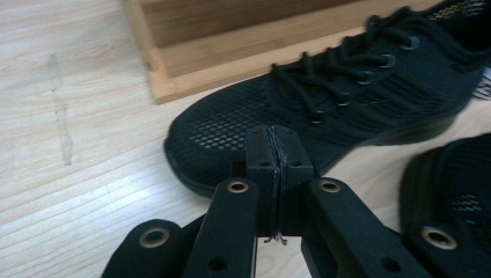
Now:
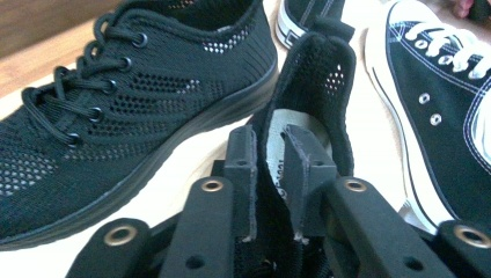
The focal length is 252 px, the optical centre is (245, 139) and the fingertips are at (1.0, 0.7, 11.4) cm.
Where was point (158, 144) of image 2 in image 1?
[358, 142]
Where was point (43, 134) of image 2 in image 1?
[294, 105]
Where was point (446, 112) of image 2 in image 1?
out of view
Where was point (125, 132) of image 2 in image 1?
[354, 124]
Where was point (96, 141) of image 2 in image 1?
[332, 124]
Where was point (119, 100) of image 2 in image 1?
[365, 93]
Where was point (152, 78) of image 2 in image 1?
[400, 80]
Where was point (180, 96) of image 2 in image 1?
[406, 104]
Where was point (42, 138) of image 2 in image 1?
[291, 108]
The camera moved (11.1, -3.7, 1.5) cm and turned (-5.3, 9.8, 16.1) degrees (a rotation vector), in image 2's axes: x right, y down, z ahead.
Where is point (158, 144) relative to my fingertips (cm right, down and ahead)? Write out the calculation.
In image 1: (358, 142)
Lens distortion: small
Without the rotation = (358, 142) rotated by (5.3, -9.8, -16.1) degrees = (304, 95)
Parallax in x = 304 - 158 = 146 px
Pixels from centre = 304 - 245 = 59 px
Depth = (focal length × move right - pixels from centre × move ahead) / parallax = (252 × 11.1 - 59 × 1.5) / 146 = (2797.2 - 88.5) / 146 = 2708.7 / 146 = 18.6 cm
Right of the camera = (x - centre x) × depth / focal length = (158 - 245) × 18.6 / 252 = -6.4 cm
Down from the camera = (y - centre y) × depth / focal length = (144 - 139) × 18.6 / 252 = 0.4 cm
From the fingertips = (right, down, depth) - fingertips = (-6.4, 0.4, 18.6) - (1.0, 0.7, 11.4) = (-7.4, -0.3, 7.2) cm
If I closed now, would that point be between the fingertips? no
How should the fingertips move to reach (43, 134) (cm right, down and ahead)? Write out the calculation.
In image 1: (294, 105)
Lens distortion: small
Without the rotation = (294, 105) rotated by (5.3, -9.8, -16.1) degrees = (237, 75)
Parallax in x = 237 - 43 = 194 px
Pixels from centre = 237 - 245 = -8 px
Depth = (focal length × move right - pixels from centre × move ahead) / parallax = (252 × 11.1 - (-8) × 1.5) / 194 = (2797.2 - (-12)) / 194 = 2809.2 / 194 = 14.5 cm
Right of the camera ≈ -11.8 cm
Down from the camera ≈ -0.3 cm
From the fingertips = (right, down, depth) - fingertips = (-11.8, -0.3, 14.5) - (1.0, 0.7, 11.4) = (-12.8, -1.0, 3.1) cm
If I closed now, would that point be between the fingertips? no
